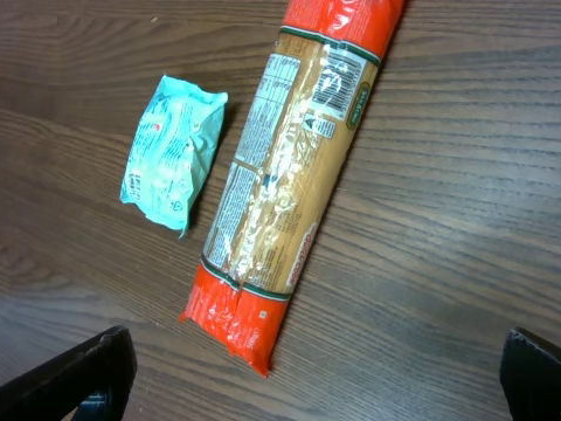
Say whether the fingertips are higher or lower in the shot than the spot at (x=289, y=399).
The fingertips are higher in the shot.

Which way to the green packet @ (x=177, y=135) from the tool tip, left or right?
Going by the photo, left.

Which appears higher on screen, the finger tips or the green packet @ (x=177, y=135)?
In the image, the green packet @ (x=177, y=135) appears higher than the finger tips.

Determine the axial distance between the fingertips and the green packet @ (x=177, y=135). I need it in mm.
243 millimetres in the pointing direction.

